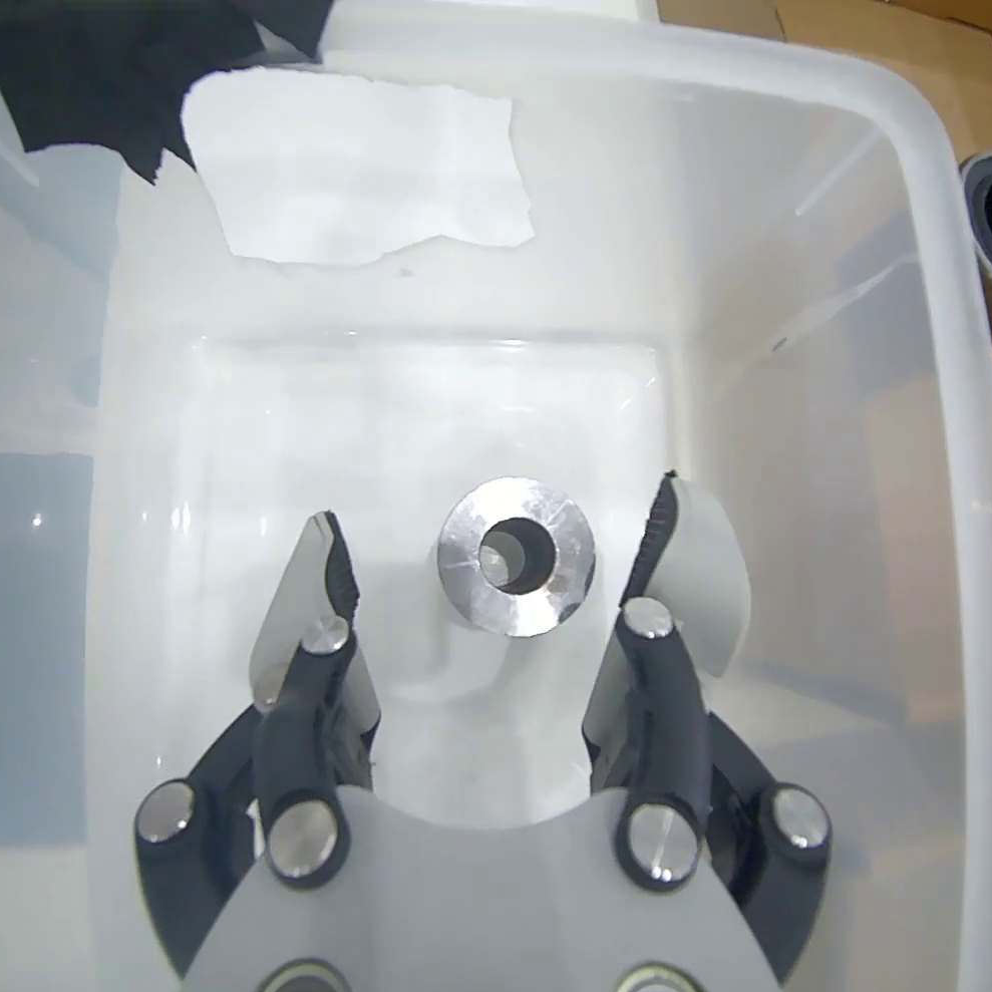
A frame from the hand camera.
From this photo, how wide is the torn white label?
(A) 37mm (B) 70mm
B
How far back from the lens is the torn white label?
(A) 59mm (B) 103mm
B
